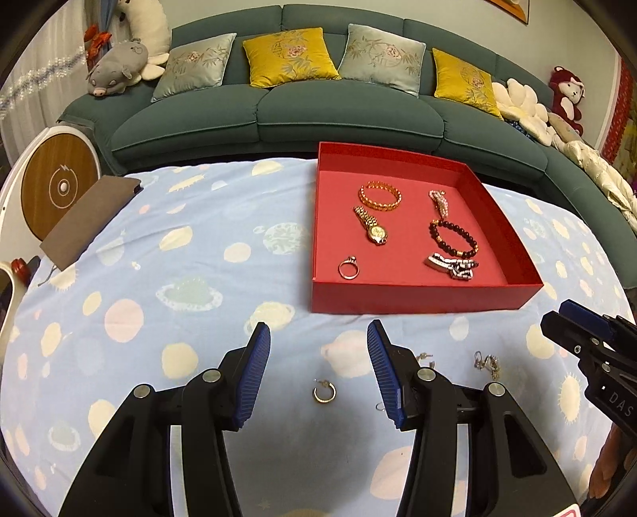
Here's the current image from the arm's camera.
the red tray at (418, 300) / the gold watch at (372, 227) distance (millimeters) = 107
pixel (529, 242) observed depth (millimeters) = 286
real distance pixel (328, 430) to the green sofa at (279, 111) (millimeters) = 874
the green sofa at (279, 111) minus pixel (454, 233) depth (millimeters) = 435
spatial distance pixel (487, 173) to pixel (529, 242) (millimeters) = 803
more distant of the gold watch at (372, 227) / the red tray at (418, 300) = gold watch
true distance pixel (454, 233) to pixel (237, 146) (millimeters) = 823
